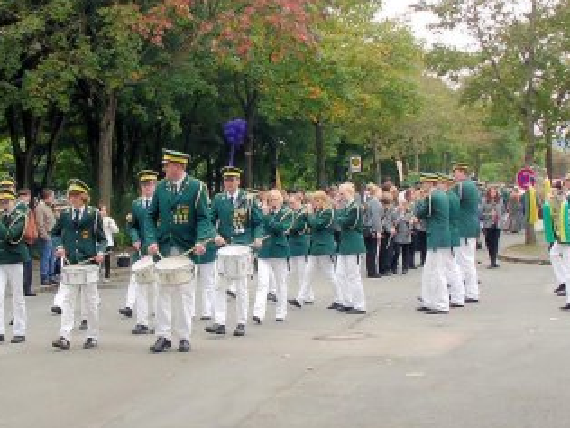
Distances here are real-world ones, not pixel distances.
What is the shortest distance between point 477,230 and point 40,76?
1278 cm

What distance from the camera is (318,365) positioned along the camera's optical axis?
12202 mm

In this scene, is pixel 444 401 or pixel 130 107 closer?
pixel 444 401

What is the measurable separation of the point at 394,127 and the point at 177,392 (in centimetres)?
4978

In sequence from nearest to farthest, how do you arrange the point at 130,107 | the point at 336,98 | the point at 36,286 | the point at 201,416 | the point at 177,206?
the point at 201,416
the point at 177,206
the point at 36,286
the point at 130,107
the point at 336,98

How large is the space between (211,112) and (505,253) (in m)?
16.8

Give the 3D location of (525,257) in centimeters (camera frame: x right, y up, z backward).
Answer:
(618, -110, -3144)

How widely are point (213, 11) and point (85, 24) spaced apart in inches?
125

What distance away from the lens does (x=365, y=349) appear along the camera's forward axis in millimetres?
13469

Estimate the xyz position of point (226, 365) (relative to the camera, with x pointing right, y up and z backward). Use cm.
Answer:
(-60, -154, -1235)

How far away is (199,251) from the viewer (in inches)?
535

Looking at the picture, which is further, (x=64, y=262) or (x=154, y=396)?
(x=64, y=262)

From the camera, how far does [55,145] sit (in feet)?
138

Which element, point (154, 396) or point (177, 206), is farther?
point (177, 206)

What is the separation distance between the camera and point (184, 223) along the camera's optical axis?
555 inches

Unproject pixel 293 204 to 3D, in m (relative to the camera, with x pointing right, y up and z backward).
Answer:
(0.13, 0.14, -18.98)

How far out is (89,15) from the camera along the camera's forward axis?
94.8 ft

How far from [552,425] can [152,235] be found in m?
6.06

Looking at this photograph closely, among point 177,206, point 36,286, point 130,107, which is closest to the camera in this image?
point 177,206

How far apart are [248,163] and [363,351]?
30780mm

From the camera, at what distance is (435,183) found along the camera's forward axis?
18878mm

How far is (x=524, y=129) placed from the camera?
3498 cm

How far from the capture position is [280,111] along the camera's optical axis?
46325 mm
